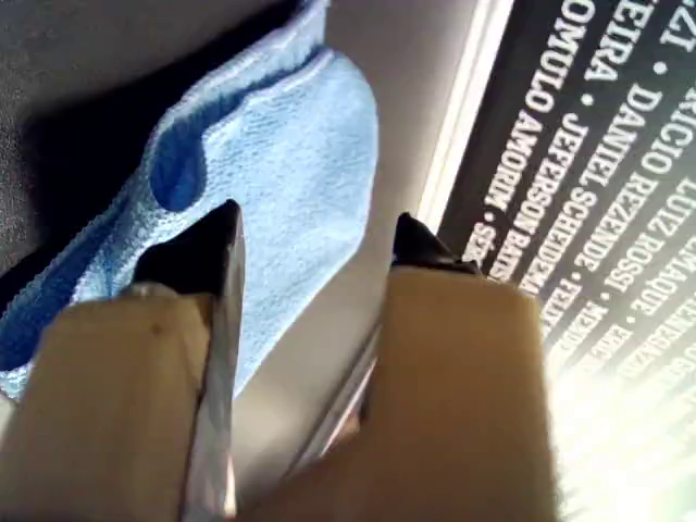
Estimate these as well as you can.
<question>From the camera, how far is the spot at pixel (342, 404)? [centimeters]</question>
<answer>75.7</answer>
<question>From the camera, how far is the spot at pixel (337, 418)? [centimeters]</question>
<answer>75.0</answer>
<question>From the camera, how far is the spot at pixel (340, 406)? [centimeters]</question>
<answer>75.6</answer>
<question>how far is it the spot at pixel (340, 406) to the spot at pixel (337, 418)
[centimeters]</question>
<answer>1.6</answer>
